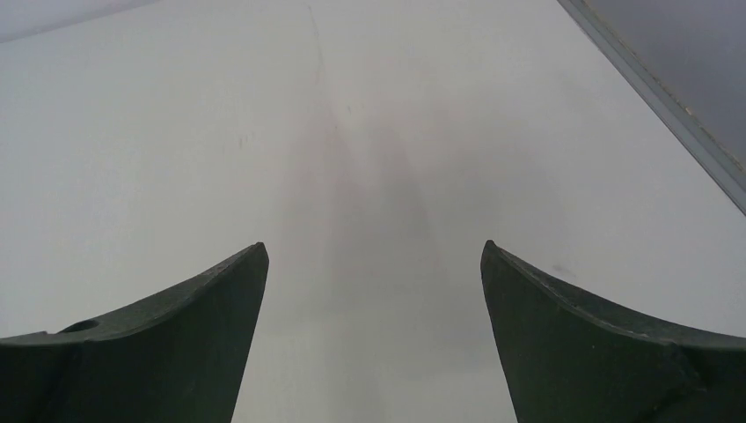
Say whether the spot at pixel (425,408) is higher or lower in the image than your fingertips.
In the image, the spot at pixel (425,408) appears lower than the fingertips.

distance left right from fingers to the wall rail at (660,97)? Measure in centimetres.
The sideways correction needed to align the end effector with the wall rail at (660,97) is 22.8 centimetres right.

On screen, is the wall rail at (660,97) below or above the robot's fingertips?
The wall rail at (660,97) appears above the robot's fingertips in the photo.

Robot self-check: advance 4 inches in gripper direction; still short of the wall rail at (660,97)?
yes

